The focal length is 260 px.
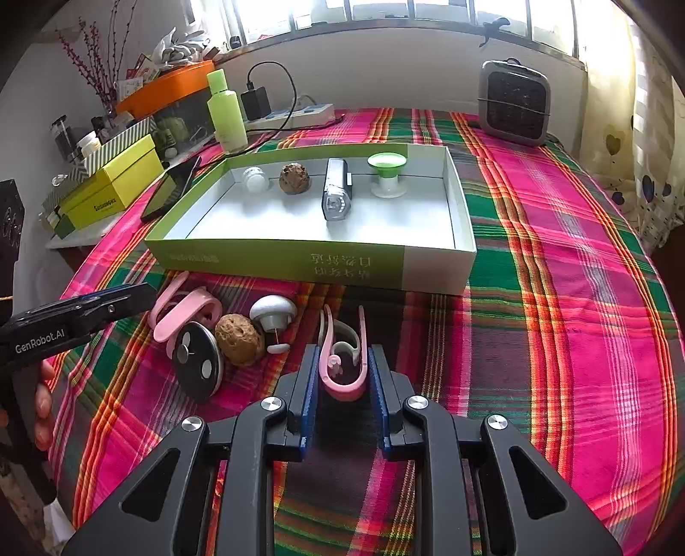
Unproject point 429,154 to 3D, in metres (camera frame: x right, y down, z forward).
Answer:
(0.083, -0.124, 0.213)

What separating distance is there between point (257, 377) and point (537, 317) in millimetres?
167

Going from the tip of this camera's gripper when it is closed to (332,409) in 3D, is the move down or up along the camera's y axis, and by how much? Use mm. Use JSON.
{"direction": "down", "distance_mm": 22}

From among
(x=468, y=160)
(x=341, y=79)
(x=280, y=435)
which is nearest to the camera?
(x=280, y=435)

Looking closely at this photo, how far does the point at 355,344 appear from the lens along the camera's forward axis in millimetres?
130

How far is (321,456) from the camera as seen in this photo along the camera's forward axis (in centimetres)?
10.2

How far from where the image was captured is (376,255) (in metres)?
0.134

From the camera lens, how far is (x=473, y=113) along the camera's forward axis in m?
0.457

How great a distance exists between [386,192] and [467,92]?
483mm

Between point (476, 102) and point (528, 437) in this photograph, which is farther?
point (476, 102)

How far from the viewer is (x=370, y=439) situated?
105 millimetres

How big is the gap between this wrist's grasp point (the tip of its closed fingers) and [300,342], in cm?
2.7

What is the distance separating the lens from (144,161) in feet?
1.226

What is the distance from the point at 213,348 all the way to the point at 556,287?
8.48 inches

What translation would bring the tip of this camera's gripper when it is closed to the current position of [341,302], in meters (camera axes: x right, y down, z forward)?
(0.000, -0.028, 0.026)

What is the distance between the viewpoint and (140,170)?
368 mm

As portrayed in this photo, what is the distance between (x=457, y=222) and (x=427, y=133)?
0.808ft

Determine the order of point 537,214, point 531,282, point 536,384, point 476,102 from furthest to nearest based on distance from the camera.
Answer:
point 476,102, point 537,214, point 531,282, point 536,384

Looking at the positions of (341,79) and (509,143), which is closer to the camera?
(509,143)

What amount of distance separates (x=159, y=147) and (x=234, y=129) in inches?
13.51

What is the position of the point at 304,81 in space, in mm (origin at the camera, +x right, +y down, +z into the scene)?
(-87, -503, 494)

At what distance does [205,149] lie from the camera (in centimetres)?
45.4

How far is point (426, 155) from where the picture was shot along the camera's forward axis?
0.215m

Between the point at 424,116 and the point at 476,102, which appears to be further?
the point at 476,102

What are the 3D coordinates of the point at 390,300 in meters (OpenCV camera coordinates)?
(0.029, 0.008, 0.151)

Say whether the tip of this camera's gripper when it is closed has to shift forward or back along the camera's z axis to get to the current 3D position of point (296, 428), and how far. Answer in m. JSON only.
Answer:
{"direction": "back", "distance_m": 0.058}

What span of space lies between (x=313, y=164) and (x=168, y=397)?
0.795ft
